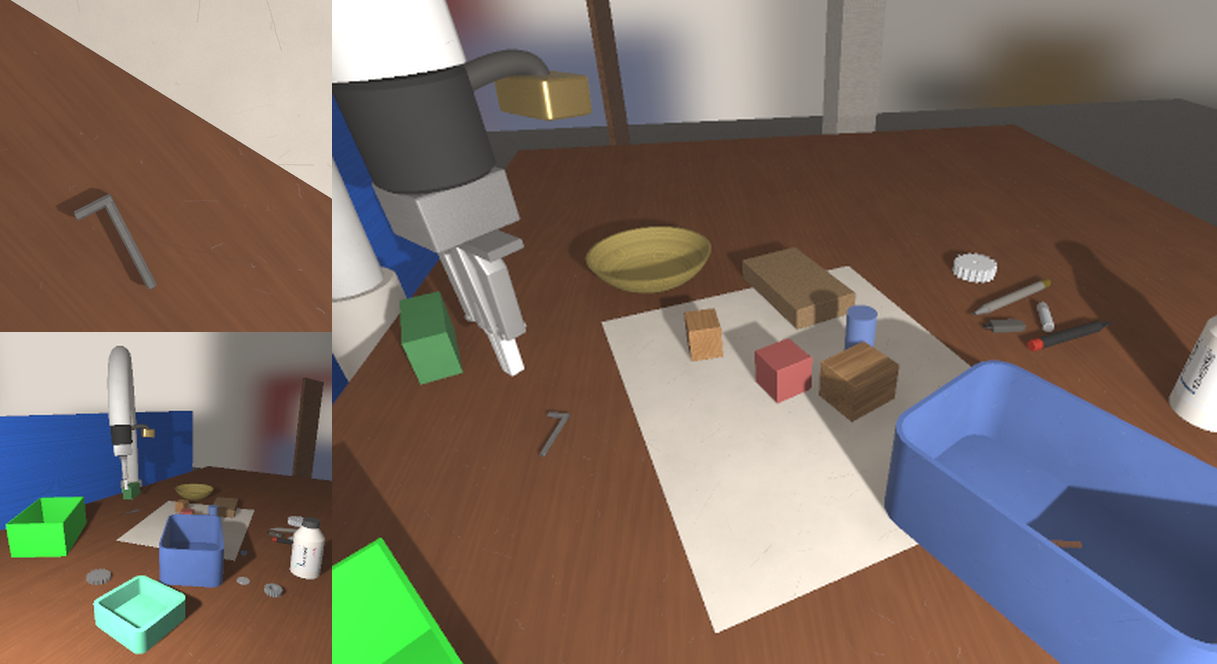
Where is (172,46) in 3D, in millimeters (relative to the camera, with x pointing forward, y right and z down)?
(236, 3, -53)

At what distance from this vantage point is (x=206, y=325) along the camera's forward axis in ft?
0.818

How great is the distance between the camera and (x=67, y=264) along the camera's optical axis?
243mm

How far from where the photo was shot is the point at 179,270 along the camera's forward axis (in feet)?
0.807

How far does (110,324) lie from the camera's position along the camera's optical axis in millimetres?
246

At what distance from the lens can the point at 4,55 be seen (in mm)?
232

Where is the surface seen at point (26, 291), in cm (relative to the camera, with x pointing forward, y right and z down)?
(24.3, -6.4, 5.8)

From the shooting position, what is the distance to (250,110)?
24.0cm

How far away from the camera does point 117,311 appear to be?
246 millimetres

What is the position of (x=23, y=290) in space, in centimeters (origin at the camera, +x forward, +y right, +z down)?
(24.2, -6.6, 5.7)

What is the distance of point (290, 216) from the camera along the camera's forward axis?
0.247m

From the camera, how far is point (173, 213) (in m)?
0.243
